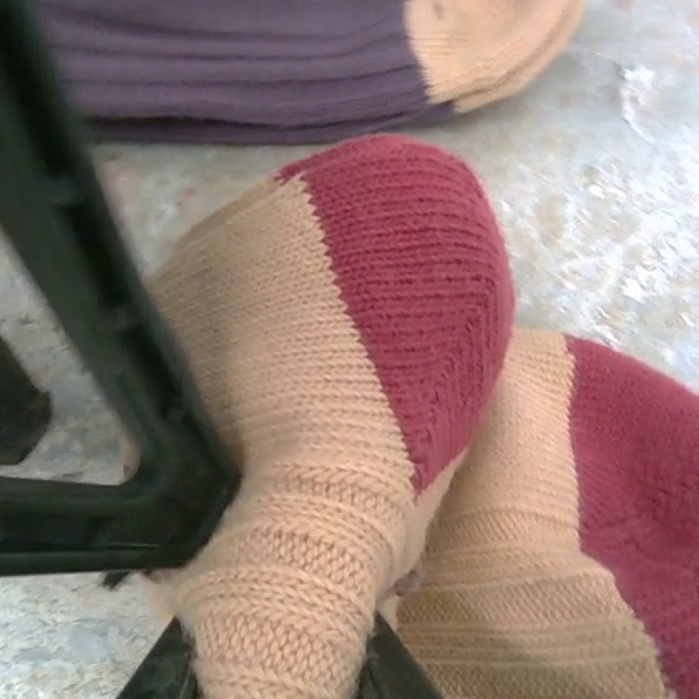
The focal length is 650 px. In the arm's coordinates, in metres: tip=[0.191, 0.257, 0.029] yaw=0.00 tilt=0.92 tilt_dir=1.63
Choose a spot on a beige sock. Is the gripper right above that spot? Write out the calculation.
Beige sock: at (291, 550)
Going straight down, the gripper lands at: (277, 636)
Gap right in the image ~ 0.004 m
Gap up in the image ~ 0.006 m
Image right, in the arm's axes = (cos(yaw), sin(yaw)) = (cos(0.00), sin(0.00)) = (1.000, 0.000)
Image up, in the arm's axes = (-sin(yaw), cos(yaw)) = (0.000, 1.000)
Move = gap right * image right + gap up * image up = 0.004 * (1.000, 0.000) + 0.006 * (0.000, 1.000) = (0.004, 0.006) m
Target = tip + move = (0.191, 0.257) + (0.004, 0.006) = (0.195, 0.263) m
Length of the move = sqrt(0.004**2 + 0.006**2) = 0.007 m
Lined up (within 0.02 m)? 0.007 < 0.02, so yes
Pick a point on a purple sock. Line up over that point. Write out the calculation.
Purple sock: at (226, 57)
Going straight down, the gripper lands at: (277, 636)
Gap right in the image ~ -0.013 m
Gap up in the image ~ 0.147 m
Image right, in the arm's axes = (cos(yaw), sin(yaw)) = (cos(0.00), sin(0.00)) = (1.000, 0.000)
Image up, in the arm's axes = (-sin(yaw), cos(yaw)) = (0.000, 1.000)
Move = gap right * image right + gap up * image up = -0.013 * (1.000, 0.000) + 0.147 * (0.000, 1.000) = (-0.013, 0.147) m
Target = tip + move = (0.191, 0.257) + (-0.013, 0.147) = (0.178, 0.404) m
Length of the move = sqrt((-0.013)**2 + 0.147**2) = 0.148 m
Lined up before moving (within 0.02 m)? 0.148 >= 0.02, so no
